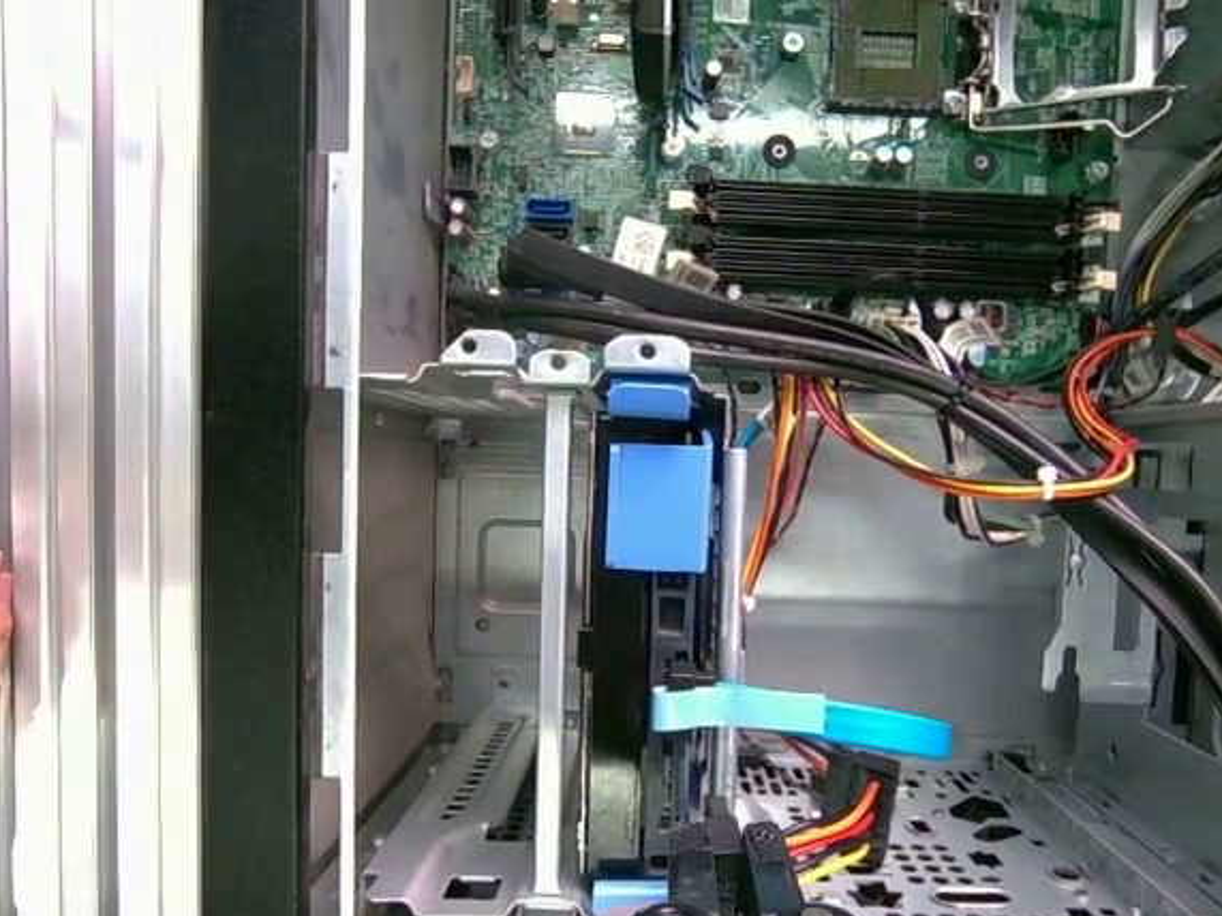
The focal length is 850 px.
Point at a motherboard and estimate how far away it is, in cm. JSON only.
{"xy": [780, 150], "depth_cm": 30.7}
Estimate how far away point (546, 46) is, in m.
0.301
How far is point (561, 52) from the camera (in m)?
0.304
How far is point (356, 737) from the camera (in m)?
0.168
